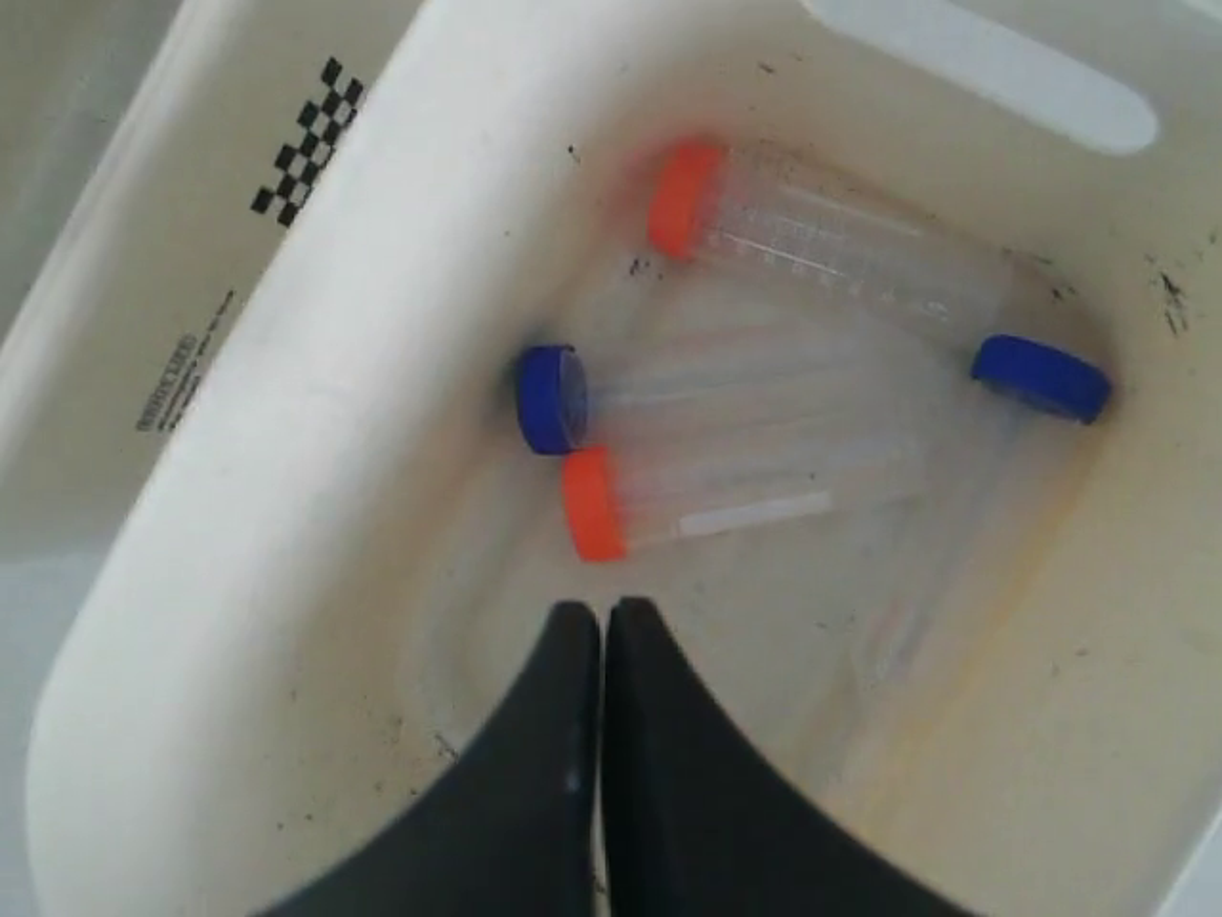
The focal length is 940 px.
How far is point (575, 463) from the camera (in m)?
0.29
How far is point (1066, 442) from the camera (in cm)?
27.4
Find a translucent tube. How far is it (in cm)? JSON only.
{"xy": [732, 209], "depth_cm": 29.6}
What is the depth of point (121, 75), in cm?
36.4
